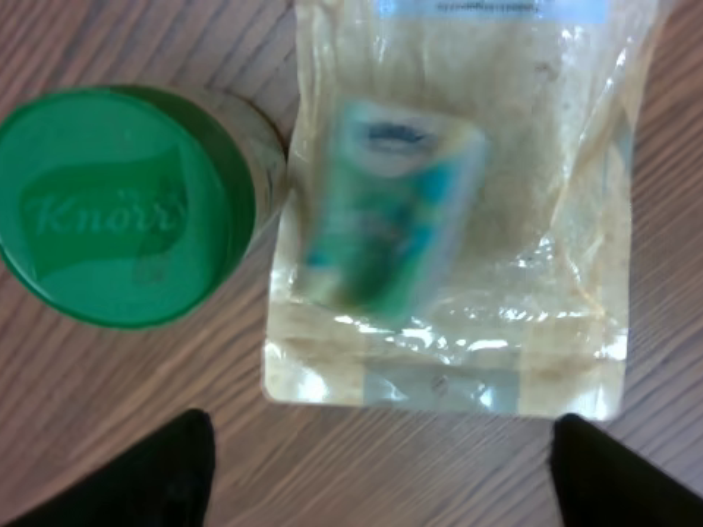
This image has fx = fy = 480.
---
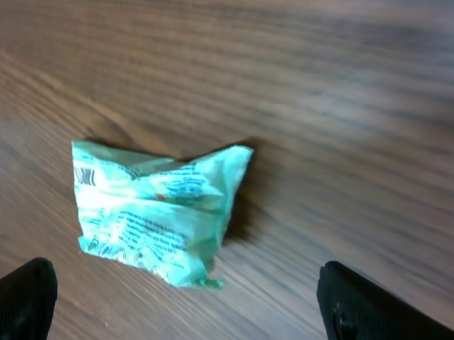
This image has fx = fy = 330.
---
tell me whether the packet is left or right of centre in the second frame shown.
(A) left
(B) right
(A)
